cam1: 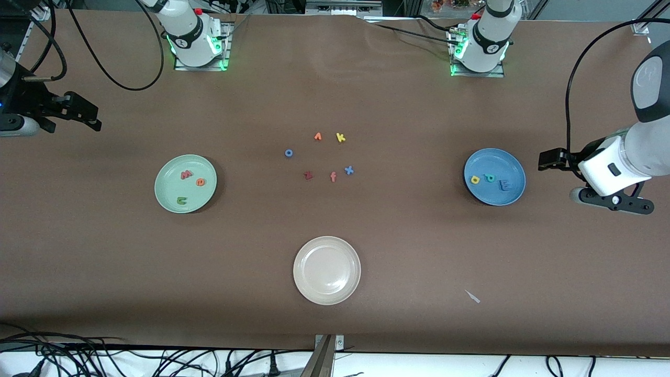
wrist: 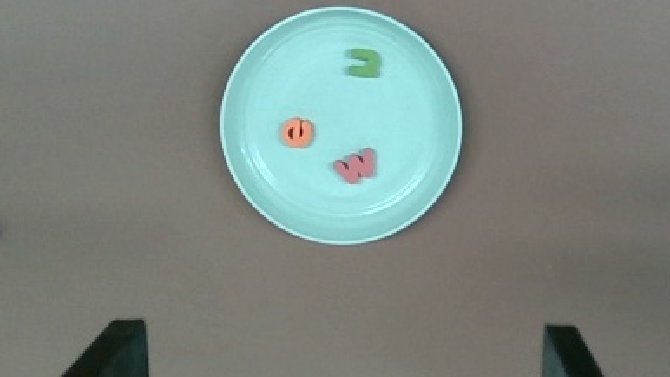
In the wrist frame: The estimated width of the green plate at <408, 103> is 201 millimetres.
